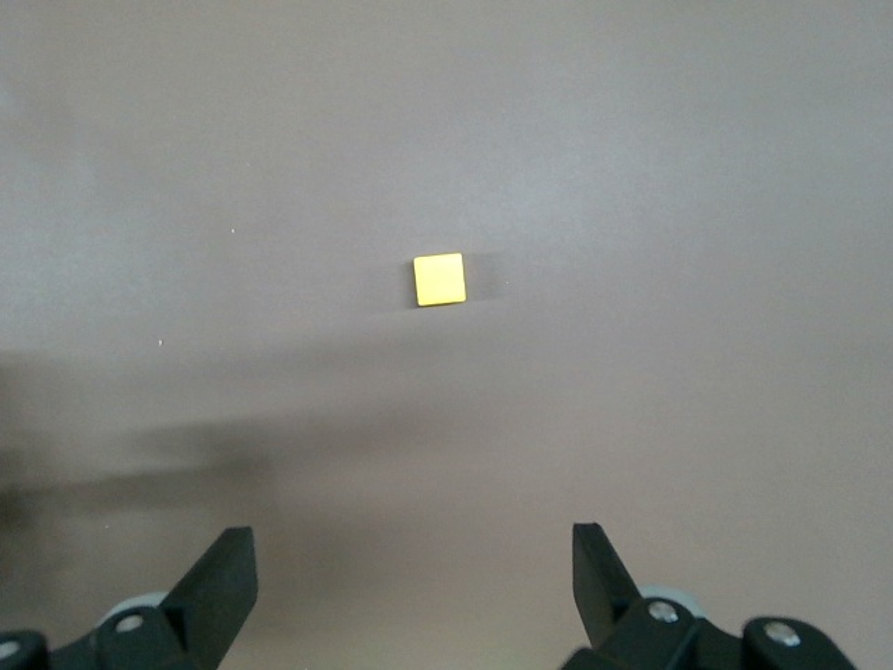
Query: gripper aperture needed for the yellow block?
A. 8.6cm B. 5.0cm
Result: B. 5.0cm
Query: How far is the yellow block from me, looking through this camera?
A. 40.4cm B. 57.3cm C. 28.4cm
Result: B. 57.3cm
